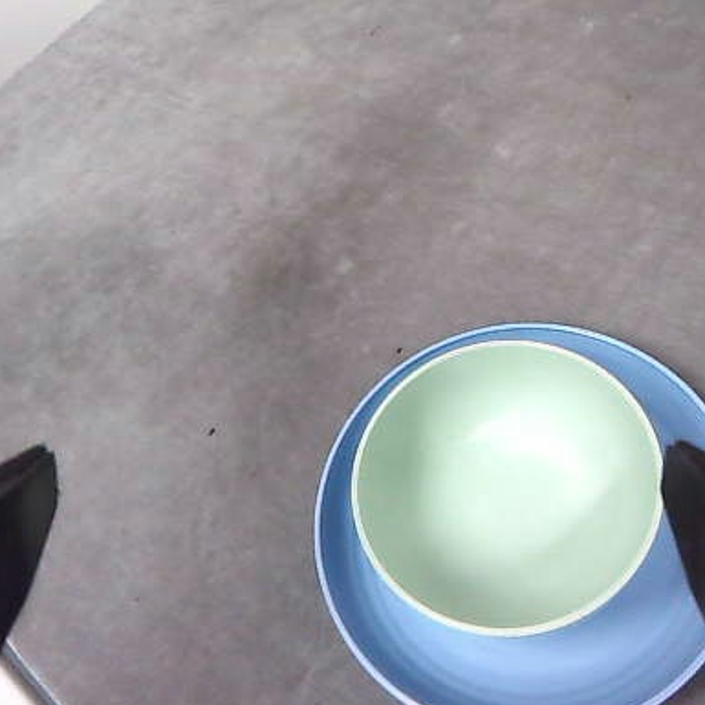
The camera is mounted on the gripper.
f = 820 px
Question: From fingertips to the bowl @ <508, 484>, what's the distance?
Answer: 30.9 cm.

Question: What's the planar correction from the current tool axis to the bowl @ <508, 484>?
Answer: Right: 7.4 cm, down: 17.6 cm.

